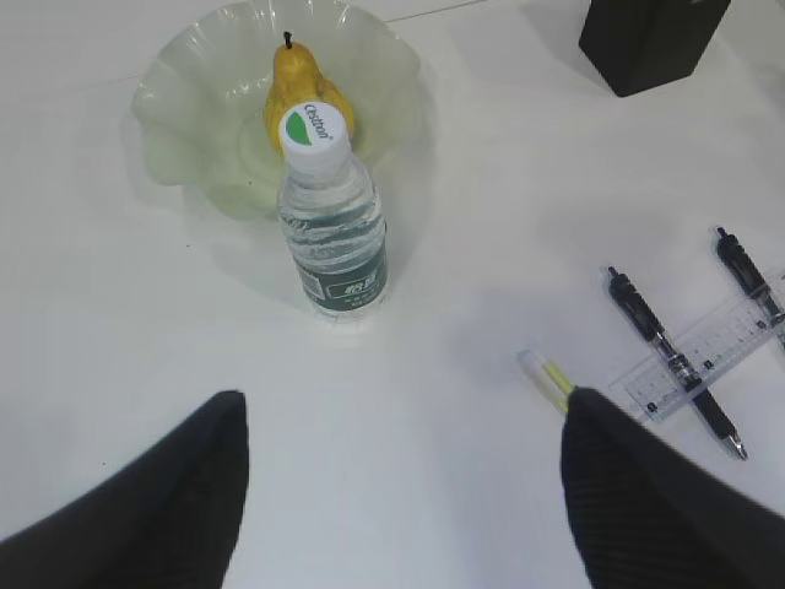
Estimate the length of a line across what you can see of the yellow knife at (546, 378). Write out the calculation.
True size ~ 2.0 cm
Opposite edges: (536, 388), (559, 367)
Size in pixels = sqrt((559 - 536)**2 + (388 - 367)**2) = 31 px
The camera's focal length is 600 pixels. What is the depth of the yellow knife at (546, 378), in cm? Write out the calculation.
Distance = focal length * true size / size in pixels = 600 * 2.0 / 31 = 38.7 cm
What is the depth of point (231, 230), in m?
0.46
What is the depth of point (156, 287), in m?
0.44
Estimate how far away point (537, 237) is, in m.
0.45
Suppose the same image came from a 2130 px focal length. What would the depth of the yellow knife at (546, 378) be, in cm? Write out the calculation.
Distance = focal length * true size / size in pixels = 2130 * 2.0 / 31 = 137.4 cm
